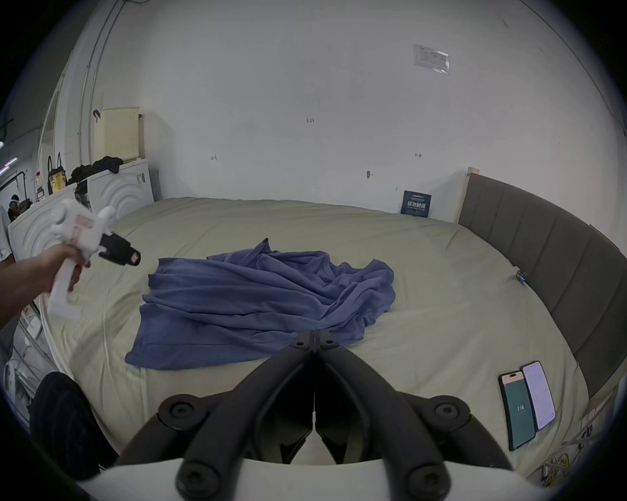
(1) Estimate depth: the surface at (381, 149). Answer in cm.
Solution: 91.4cm
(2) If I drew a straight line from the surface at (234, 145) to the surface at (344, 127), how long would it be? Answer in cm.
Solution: 66.6cm
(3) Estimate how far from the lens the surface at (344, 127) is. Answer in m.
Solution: 0.892m
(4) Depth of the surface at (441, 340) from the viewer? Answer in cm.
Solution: 28.6cm
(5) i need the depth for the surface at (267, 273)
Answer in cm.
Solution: 41.1cm
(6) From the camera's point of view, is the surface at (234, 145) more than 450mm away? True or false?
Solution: true
